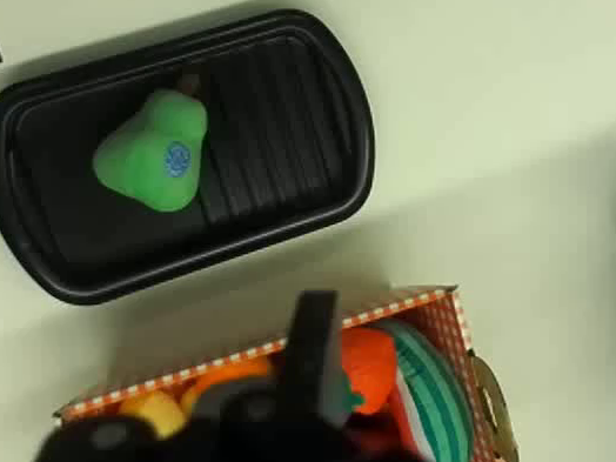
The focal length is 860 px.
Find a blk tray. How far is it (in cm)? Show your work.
Pixel: (269, 125)
Edges: (145, 46), (212, 265)
Span in the image = √((212 − 145)² + (265 − 46)²) = 229 px
Actual span ≈ 15.8 cm
Depth = focal length × actual span / span in the image = 860 × 15.8 / 229 = 59.3 cm
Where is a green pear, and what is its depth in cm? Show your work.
Pixel: (152, 153)
Edges: (134, 199), (182, 92)
Span in the image = √((182 − 134)² + (199 − 92)²) = 117 px
Actual span ≈ 7.6 cm
Depth = focal length × actual span / span in the image = 860 × 7.6 / 117 = 55.9 cm
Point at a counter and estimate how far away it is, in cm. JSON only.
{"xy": [504, 78], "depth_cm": 66.3}
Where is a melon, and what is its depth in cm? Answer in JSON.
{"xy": [440, 412], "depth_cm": 55.0}
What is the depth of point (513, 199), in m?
0.68
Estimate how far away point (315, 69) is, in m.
0.61
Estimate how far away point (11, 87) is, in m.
0.56
